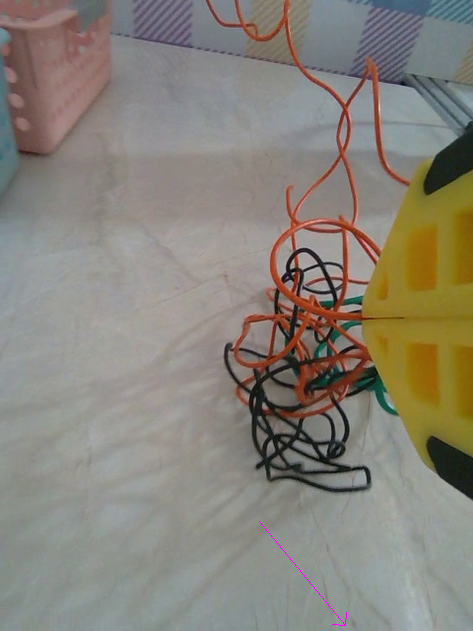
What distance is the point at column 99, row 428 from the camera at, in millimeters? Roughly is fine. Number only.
159
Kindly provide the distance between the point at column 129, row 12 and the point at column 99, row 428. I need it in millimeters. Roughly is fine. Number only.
664
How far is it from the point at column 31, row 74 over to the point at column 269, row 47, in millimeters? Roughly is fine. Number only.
489
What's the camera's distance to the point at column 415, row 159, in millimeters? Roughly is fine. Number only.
414
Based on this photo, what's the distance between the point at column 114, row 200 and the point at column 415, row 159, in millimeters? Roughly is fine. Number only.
326
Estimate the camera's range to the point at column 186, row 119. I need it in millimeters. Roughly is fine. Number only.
377
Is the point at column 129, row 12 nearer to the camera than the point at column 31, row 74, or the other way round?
point at column 31, row 74
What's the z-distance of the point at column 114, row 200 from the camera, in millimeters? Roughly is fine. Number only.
268
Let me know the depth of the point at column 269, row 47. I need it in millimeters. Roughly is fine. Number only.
607
